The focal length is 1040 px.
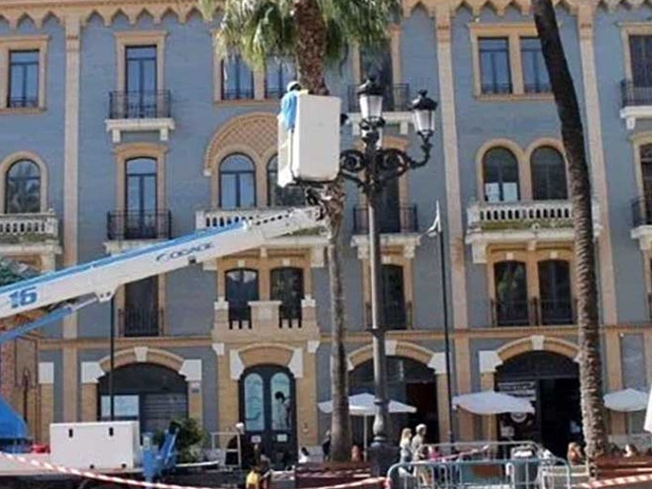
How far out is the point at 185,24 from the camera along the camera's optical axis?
1281 inches

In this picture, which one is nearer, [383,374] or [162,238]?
[383,374]

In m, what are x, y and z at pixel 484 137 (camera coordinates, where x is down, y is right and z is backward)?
(-3.27, 4.83, -32.32)

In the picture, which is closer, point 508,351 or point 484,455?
point 484,455

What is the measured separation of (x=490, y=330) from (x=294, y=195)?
6.97m

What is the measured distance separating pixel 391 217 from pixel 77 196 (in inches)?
376

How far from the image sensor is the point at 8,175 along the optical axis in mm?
31579

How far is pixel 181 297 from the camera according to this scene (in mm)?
31015

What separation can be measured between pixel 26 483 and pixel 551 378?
20243mm

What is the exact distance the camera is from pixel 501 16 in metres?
33.0

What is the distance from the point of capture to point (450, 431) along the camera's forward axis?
99.5 feet

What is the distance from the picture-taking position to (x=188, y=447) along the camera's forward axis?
2217 cm

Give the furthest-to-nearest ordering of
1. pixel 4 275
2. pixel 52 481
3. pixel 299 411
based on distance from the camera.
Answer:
pixel 299 411 → pixel 4 275 → pixel 52 481

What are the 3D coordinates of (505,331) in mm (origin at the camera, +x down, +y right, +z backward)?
(2551, 5237, -31026)

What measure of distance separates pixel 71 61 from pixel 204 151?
514cm

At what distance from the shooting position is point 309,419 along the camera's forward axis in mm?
30272

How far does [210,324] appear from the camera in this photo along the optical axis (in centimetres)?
3086

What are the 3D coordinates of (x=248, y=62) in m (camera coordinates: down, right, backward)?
(-3.92, -1.68, -22.34)

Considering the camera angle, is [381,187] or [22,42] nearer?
[381,187]

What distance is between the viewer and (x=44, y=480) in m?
14.0

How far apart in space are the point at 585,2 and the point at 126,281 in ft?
73.0

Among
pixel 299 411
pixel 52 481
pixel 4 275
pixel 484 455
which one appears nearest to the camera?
pixel 52 481

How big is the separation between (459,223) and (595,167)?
177 inches
